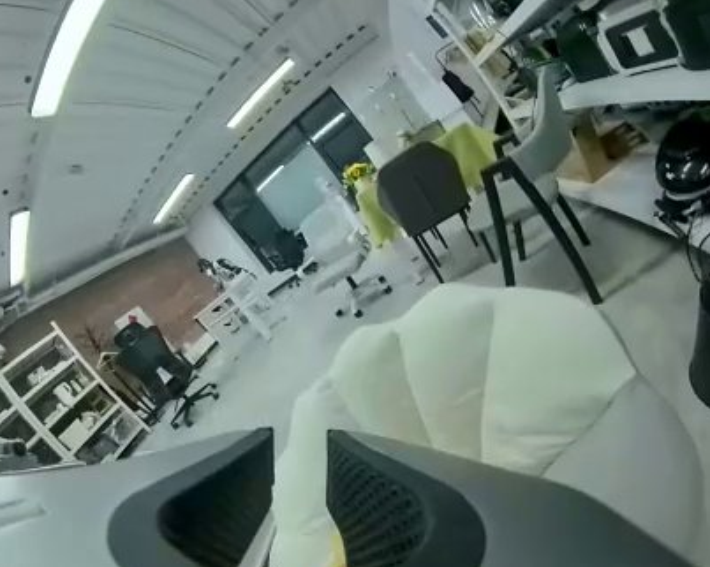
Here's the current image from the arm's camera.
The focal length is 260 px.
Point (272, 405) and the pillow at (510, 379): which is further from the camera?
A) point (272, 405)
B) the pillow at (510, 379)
A

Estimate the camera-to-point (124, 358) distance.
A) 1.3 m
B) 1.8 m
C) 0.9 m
B

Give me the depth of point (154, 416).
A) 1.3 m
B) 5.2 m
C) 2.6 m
C

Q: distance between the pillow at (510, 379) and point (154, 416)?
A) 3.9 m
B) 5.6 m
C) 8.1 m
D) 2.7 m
A

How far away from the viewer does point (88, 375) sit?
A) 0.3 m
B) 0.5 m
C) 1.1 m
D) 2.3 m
D

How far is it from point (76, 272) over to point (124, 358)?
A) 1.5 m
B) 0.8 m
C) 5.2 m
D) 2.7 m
D

